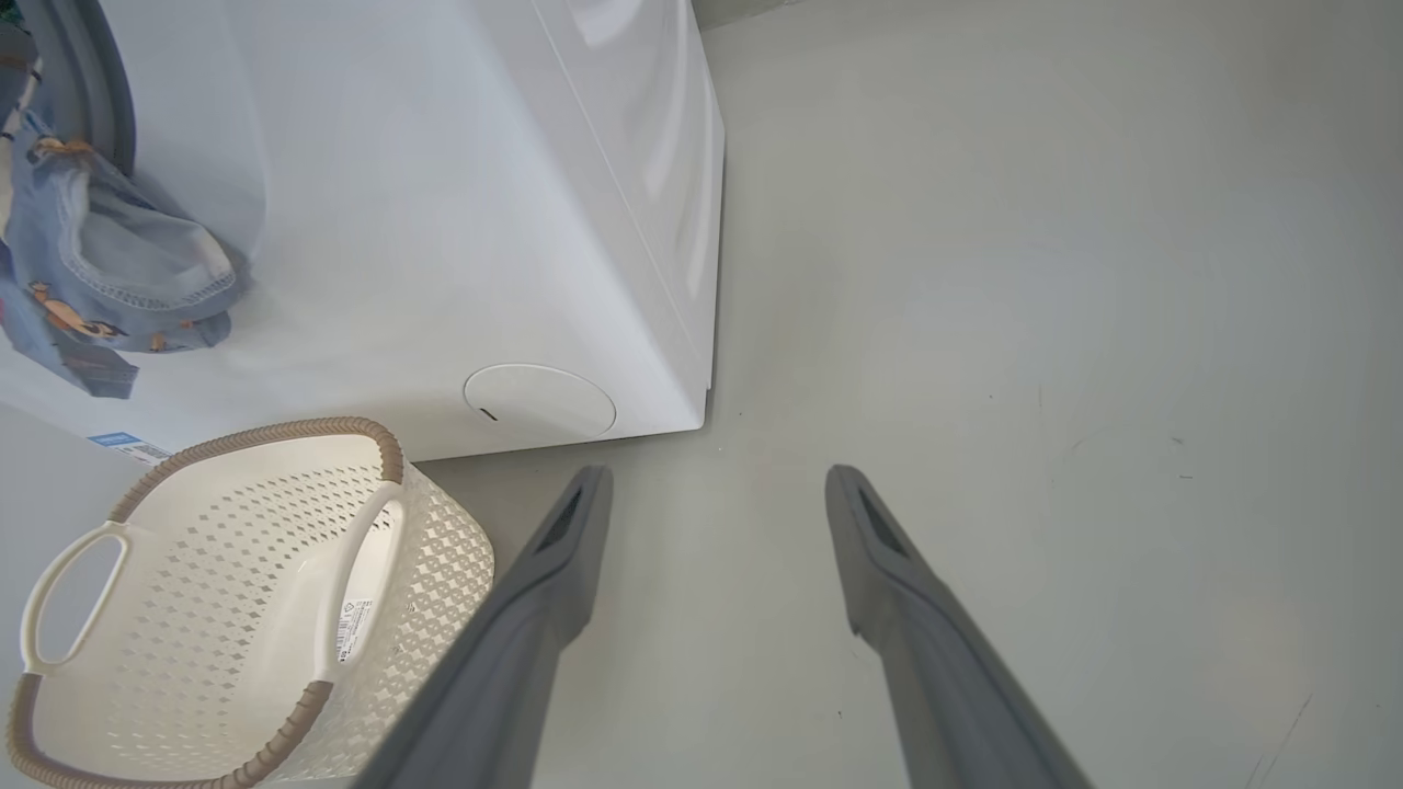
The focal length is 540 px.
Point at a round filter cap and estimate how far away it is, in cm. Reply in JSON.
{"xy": [538, 400], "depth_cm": 37.7}
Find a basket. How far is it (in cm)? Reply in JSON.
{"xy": [219, 592], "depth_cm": 42.4}
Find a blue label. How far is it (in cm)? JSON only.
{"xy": [125, 444], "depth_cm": 45.7}
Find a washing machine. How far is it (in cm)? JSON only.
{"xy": [438, 219], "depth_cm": 24.3}
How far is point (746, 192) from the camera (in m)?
0.56
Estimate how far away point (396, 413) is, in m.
0.40
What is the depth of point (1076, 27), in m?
0.54
